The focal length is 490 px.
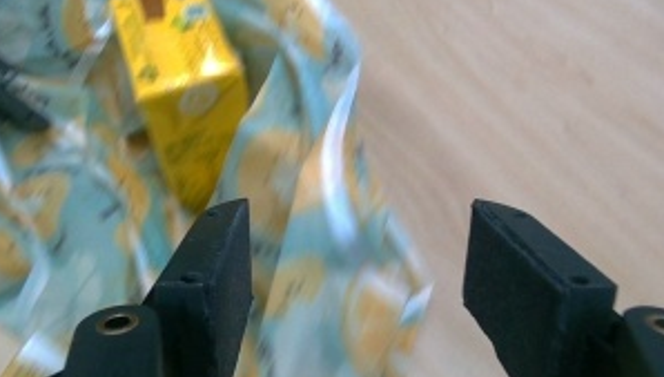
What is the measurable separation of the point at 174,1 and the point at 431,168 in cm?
17.2

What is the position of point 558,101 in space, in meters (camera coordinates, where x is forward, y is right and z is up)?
(0.339, 0.155, 0.060)

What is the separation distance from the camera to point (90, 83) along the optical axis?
10.33 inches

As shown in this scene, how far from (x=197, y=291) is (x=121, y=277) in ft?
0.544

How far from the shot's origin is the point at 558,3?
40.5 cm

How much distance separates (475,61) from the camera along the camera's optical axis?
0.358m

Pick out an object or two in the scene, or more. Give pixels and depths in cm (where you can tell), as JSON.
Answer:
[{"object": "carton", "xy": [181, 105], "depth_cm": 18.3}, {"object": "cloth", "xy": [315, 248]}]

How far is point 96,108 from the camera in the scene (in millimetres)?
258

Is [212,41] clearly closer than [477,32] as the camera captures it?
Yes

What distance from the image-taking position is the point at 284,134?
0.197 m

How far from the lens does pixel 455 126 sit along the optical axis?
0.320 m

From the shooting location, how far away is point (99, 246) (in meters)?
0.221

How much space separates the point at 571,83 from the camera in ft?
1.149

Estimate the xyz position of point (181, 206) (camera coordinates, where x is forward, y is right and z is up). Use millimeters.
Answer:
(232, -73, -9)

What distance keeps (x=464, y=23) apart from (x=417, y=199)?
175 mm

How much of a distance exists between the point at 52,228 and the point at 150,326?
19.5cm

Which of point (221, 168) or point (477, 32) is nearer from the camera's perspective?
point (221, 168)

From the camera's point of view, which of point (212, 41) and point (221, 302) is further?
point (212, 41)
